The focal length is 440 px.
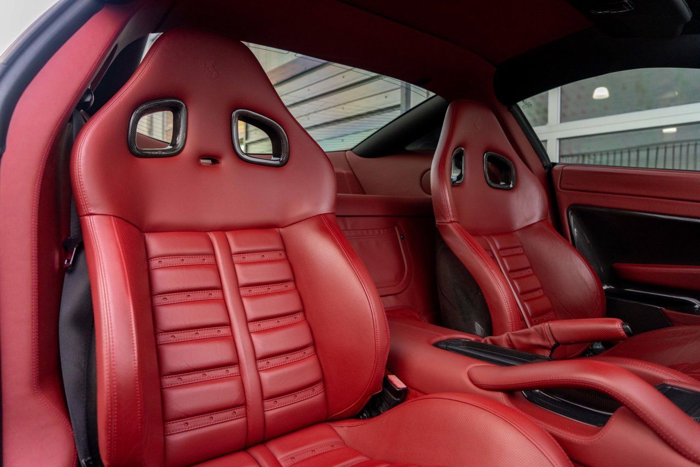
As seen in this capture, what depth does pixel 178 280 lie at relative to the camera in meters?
1.06

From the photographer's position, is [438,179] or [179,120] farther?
[438,179]

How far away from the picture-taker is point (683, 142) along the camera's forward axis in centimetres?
230

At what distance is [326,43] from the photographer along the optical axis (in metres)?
1.68

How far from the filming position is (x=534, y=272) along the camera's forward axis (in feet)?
6.32

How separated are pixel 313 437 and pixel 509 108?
1.91 metres

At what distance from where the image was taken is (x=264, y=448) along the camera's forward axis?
3.51 feet

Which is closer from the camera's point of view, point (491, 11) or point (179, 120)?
point (179, 120)

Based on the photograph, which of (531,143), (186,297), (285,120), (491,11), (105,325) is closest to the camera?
(105,325)

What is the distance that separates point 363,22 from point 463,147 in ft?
2.08

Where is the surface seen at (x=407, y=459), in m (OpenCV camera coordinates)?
(0.12, 0.49, 0.95)

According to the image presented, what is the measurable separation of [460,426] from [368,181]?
2.00 m

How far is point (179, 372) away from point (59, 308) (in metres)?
0.31

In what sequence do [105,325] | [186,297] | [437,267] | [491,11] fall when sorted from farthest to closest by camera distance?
[437,267]
[491,11]
[186,297]
[105,325]

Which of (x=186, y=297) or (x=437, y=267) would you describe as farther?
(x=437, y=267)

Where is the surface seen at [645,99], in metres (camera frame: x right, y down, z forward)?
(1.65, -0.75, 2.46)

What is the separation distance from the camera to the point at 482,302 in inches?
67.4

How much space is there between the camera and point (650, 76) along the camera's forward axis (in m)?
2.27

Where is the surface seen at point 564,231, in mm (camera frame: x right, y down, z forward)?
(1092, -13, 2238)

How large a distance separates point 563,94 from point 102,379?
8.83ft

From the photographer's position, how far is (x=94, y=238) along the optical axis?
87 centimetres

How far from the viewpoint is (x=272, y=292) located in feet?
3.92

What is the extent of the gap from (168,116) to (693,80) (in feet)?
7.74
